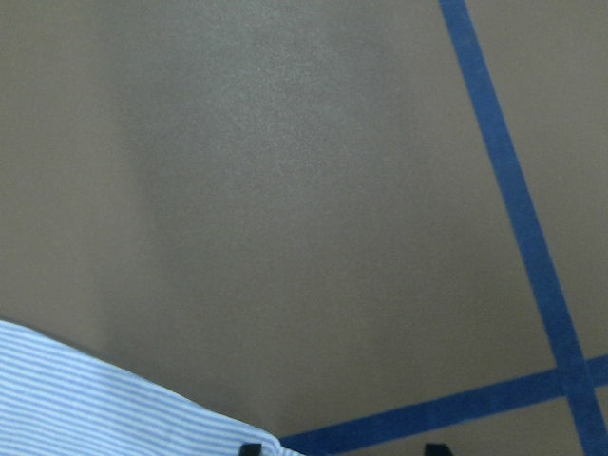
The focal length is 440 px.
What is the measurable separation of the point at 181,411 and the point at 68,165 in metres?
0.106

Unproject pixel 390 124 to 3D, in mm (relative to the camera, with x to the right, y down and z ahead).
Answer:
(34, -40, 173)

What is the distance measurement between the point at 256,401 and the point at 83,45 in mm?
162

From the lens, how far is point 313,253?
0.548 ft

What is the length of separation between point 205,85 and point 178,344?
0.338 feet

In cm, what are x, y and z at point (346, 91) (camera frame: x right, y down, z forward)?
(1.6, -5.4, 17.6)

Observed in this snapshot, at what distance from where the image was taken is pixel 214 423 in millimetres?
157

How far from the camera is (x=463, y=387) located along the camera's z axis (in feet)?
0.515

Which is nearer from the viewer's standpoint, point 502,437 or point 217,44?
point 502,437

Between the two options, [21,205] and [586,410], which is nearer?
[586,410]

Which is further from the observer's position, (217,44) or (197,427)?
(217,44)

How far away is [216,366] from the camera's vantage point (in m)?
0.162

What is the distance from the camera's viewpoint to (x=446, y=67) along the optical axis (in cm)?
17.6

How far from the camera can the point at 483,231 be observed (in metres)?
0.165

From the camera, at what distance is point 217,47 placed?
0.597 ft

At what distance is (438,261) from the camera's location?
0.164m

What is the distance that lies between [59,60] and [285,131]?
0.102 metres

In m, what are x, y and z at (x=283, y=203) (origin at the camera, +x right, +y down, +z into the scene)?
(-0.008, -0.009, 0.170)

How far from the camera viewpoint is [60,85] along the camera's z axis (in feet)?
0.601

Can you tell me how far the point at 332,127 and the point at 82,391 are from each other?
5.40 inches

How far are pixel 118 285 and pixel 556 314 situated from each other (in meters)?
0.163
